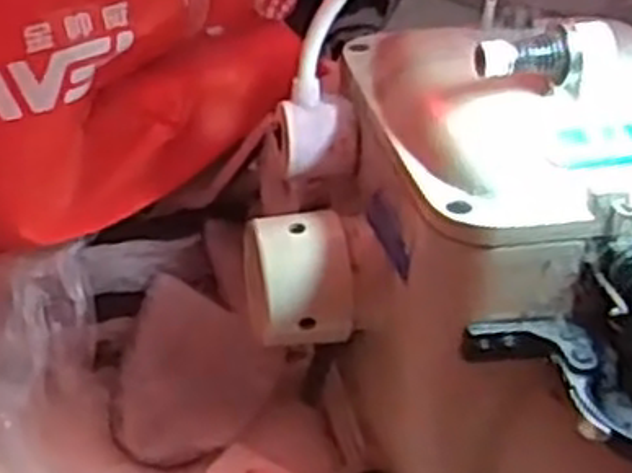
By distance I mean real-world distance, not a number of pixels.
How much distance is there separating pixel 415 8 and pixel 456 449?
43.8cm

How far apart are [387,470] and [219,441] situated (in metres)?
0.108

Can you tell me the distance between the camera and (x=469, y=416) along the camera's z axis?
0.467 meters

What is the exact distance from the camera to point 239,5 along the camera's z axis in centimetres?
61.7

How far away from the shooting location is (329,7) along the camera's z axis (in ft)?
1.602

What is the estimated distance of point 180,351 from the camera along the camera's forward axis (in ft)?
1.892

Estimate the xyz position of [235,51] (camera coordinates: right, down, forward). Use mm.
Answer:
(-48, -111, 630)

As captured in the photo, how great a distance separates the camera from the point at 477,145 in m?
0.418

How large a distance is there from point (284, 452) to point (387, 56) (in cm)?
21.8

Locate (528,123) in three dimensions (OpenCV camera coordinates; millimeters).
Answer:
(80, -44, 421)

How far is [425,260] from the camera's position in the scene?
0.437 m

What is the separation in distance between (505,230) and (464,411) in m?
0.100

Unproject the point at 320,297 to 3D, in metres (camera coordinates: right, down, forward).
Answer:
(0.001, 0.026, 0.467)

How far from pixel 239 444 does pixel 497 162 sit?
0.783 ft

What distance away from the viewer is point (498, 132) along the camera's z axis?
0.418 m

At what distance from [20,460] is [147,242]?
13.7cm

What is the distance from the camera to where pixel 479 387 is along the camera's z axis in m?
0.459

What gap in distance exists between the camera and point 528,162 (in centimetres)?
41.3
